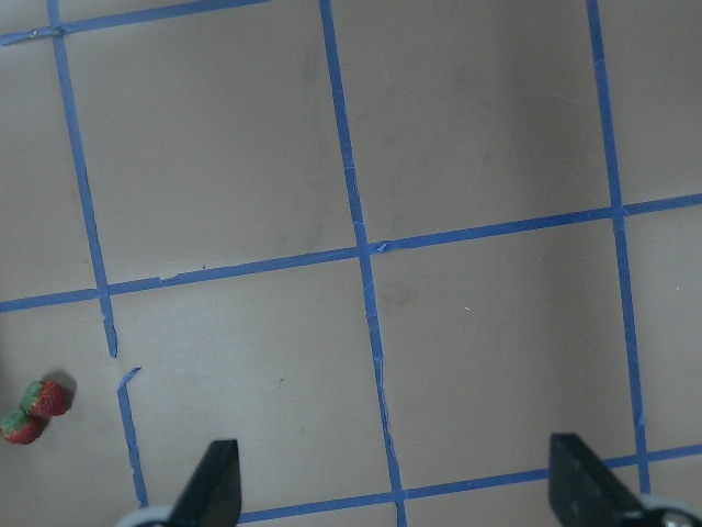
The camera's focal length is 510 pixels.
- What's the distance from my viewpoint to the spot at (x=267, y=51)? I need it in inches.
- About 17.8 inches
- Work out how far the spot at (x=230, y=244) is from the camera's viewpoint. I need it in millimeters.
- About 467 millimeters
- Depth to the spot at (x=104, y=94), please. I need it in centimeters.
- About 45.5 centimeters
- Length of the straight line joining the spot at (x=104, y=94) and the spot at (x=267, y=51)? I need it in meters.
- About 0.151 meters
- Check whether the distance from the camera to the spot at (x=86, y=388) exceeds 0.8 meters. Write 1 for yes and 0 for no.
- 0
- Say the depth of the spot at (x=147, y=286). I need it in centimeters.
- About 47.0 centimeters
